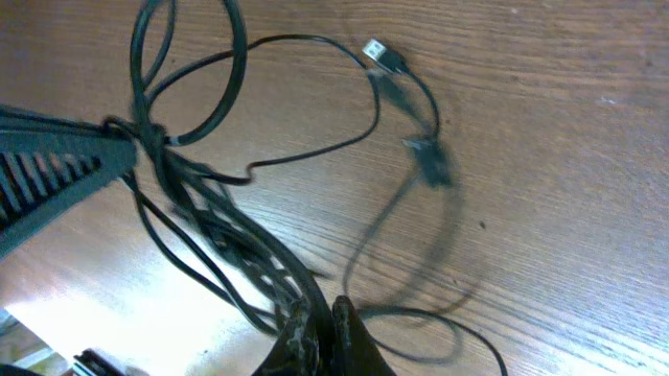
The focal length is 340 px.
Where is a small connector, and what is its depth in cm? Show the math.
Position in the image: (389, 59)
Endpoints: (365, 46), (405, 69)
Apparent span = sqrt((405 - 365)**2 + (69 - 46)**2) = 46 px
True span ~ 3.6 cm
Depth = focal length * true span / apparent span = 340 * 3.6 / 46 = 26.6 cm
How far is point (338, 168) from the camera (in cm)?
28.9
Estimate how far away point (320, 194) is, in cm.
30.2
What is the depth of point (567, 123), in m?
0.209
